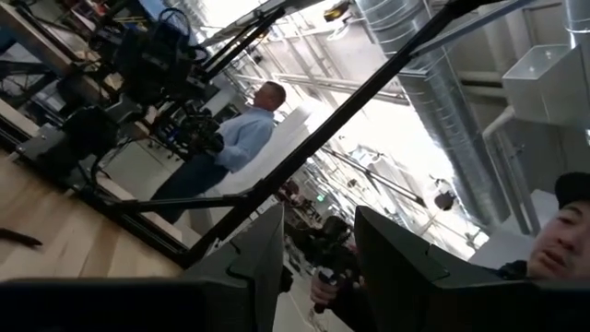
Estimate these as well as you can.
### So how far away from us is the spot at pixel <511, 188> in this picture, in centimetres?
236.4 centimetres

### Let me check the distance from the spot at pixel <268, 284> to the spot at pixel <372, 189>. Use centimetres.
459.0 centimetres

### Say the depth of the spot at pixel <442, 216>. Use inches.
148.8 inches

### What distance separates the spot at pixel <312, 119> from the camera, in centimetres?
425.8 centimetres

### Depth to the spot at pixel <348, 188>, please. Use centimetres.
478.1 centimetres

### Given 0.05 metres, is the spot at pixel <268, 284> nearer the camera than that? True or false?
False

